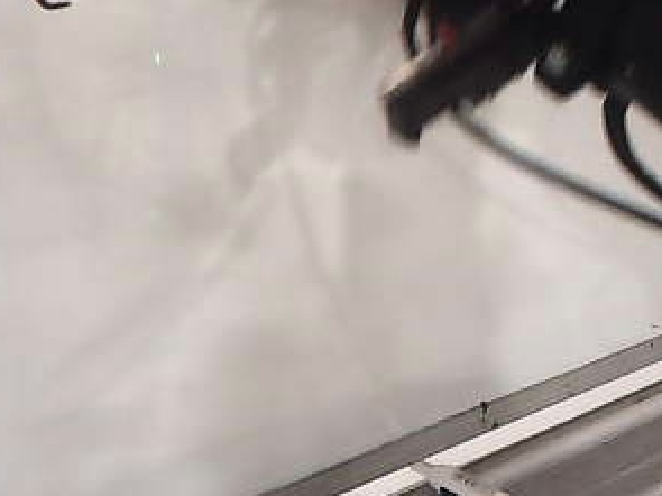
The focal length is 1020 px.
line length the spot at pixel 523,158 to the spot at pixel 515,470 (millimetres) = 165
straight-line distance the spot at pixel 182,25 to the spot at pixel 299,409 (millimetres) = 190
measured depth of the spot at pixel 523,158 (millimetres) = 475
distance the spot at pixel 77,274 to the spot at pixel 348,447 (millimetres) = 178
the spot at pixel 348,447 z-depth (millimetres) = 491
